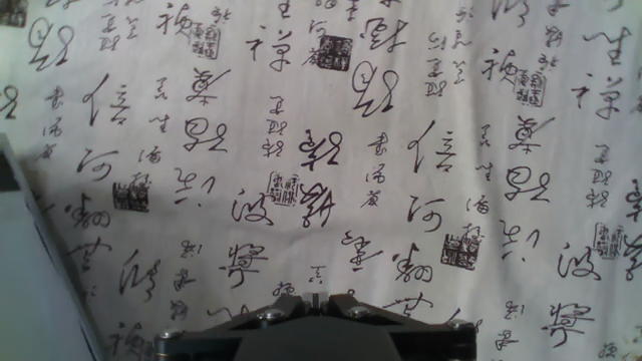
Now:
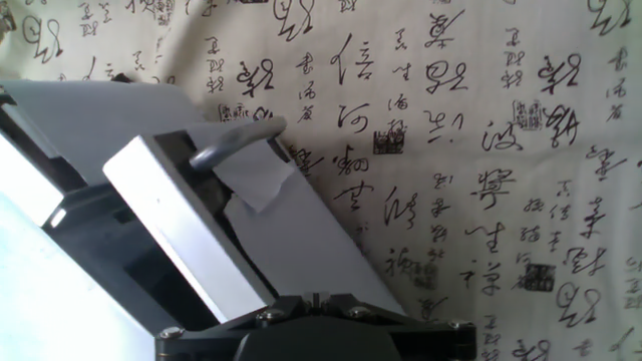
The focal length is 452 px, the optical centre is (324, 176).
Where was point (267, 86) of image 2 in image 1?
[9, 116]
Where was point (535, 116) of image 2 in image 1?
[290, 191]
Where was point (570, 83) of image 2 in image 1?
[330, 162]
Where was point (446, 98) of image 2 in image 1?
[203, 158]
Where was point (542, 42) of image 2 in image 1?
[305, 115]
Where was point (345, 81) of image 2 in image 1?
[96, 123]
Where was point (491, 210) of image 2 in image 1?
[238, 289]
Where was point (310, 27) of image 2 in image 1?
[65, 60]
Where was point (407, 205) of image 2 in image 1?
[148, 272]
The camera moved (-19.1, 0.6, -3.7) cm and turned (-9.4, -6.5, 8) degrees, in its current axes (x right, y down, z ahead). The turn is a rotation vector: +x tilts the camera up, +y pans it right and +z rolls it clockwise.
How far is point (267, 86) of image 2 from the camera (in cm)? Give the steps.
Same point in image 1: (9, 116)
Lens distortion: small
Without the rotation = (9, 116) rotated by (9.4, 6.5, -8) degrees = (63, 85)
Disparity in x = 63 − 267 = -204 px
Pixels from centre = 63 − 324 = -261 px
Depth = (focal length × move right − pixels from centre × move ahead) ÷ disparity = (452 × (-19.1) − (-261) × (-3.7)) ÷ (-204) = (-8633.2 − 965.7) ÷ (-204) = -9598.9 ÷ (-204) = 47.1 cm
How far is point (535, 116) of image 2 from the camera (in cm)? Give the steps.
Same point in image 1: (290, 191)
Lens distortion: small
Without the rotation = (290, 191) rotated by (9.4, 6.5, -8) degrees = (338, 118)
Disparity in x = 338 − 535 = -197 px
Pixels from centre = 338 − 324 = 14 px
Depth = (focal length × move right − pixels from centre × move ahead) ÷ disparity = (452 × (-19.1) − 14 × (-3.7)) ÷ (-197) = (-8633.2 − (-51.8)) ÷ (-197) = -8581.4 ÷ (-197) = 43.6 cm
